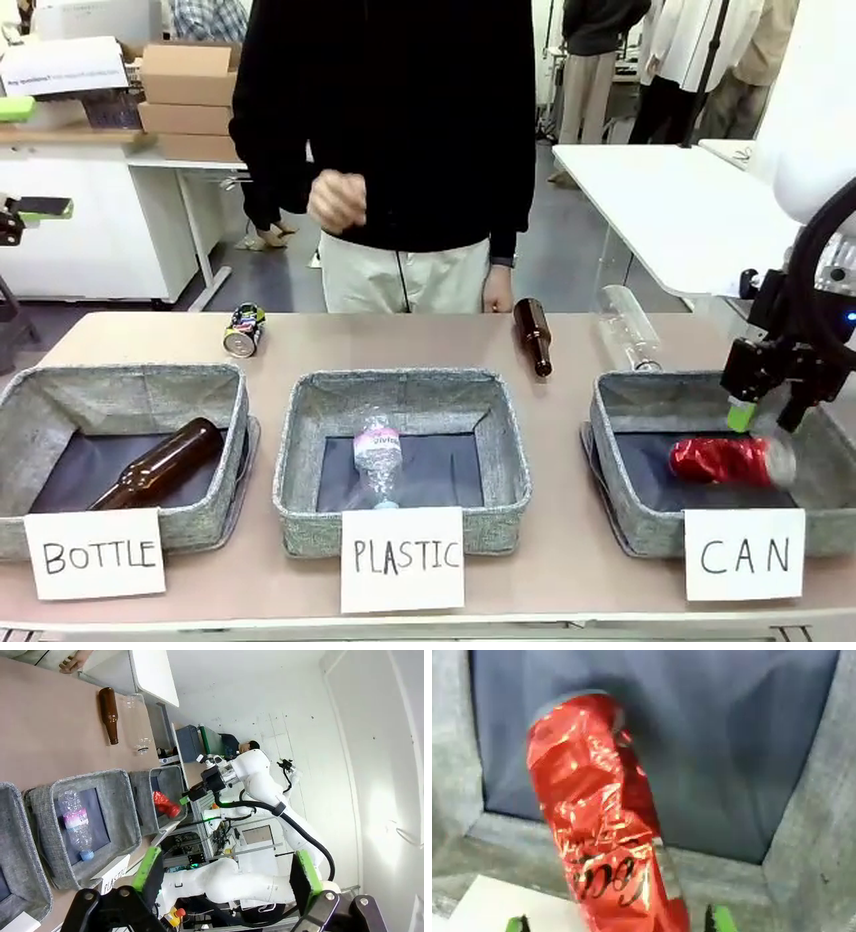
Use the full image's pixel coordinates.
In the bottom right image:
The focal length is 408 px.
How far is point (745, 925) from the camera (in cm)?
25.8
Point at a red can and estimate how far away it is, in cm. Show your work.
Location: (607, 828)
Edge pixels: (554, 842), (656, 810)
Size in the image = √((656 − 554)² + (842 − 810)²) = 107 px
Real size ≈ 5.5 cm
Depth = focal length × real size / size in the image = 408 × 5.5 / 107 = 21.0 cm
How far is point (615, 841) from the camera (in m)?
0.200
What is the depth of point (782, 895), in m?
0.259
